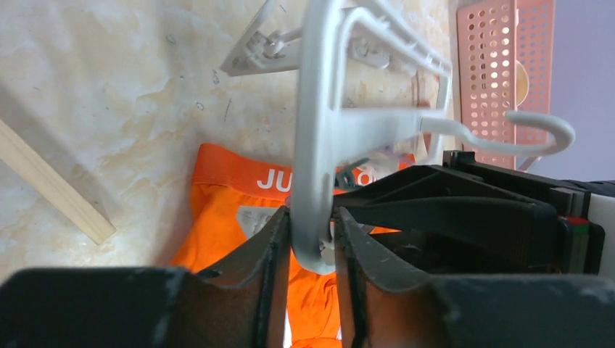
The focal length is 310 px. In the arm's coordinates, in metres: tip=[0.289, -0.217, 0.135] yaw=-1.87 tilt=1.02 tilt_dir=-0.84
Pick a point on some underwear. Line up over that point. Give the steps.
Underwear: at (240, 190)
Spot straight below the gripper: (223, 195)
Gap right in the picture: about 0.017 m
Gap up in the picture: about 0.002 m
Picture right, in the arm's axes = (cos(yaw), sin(yaw)) = (cos(-1.87), sin(-1.87)) = (-0.295, -0.956)
Picture up, in the arm's axes = (-sin(yaw), cos(yaw)) = (0.956, -0.295)
Move = gap right * picture right + gap up * picture up = 0.017 * (-0.295, -0.956) + 0.002 * (0.956, -0.295) = (-0.003, -0.017) m
Goal = tip + move = (0.289, -0.217) + (-0.003, -0.017) = (0.286, -0.234) m
Distance to move = sqrt((-0.003)^2 + (-0.017)^2) = 0.017 m
Already lined up (within 0.02 m)? 0.017 < 0.02, so yes
